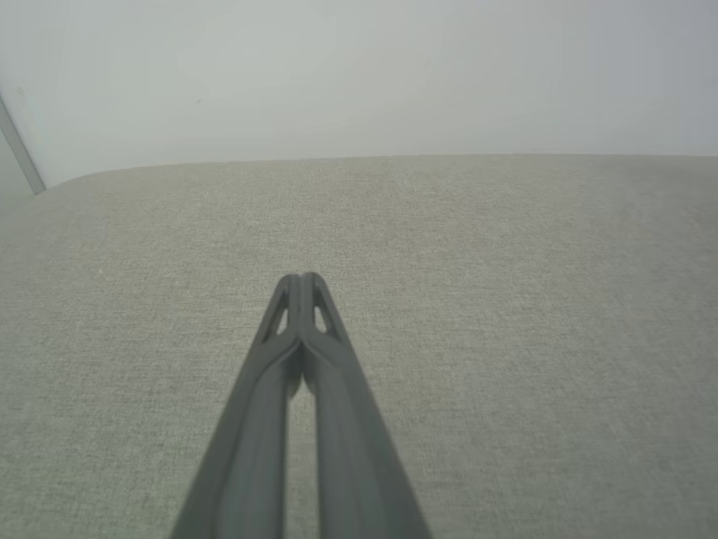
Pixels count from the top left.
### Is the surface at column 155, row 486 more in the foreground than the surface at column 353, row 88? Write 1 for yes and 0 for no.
1

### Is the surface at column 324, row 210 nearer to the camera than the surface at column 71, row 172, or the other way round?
The closer one is the surface at column 324, row 210.

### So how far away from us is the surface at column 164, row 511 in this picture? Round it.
That's 16 cm.

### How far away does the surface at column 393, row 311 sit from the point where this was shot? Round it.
The camera is 24 cm from the surface at column 393, row 311.

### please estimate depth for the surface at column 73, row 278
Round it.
Approximately 26 cm.

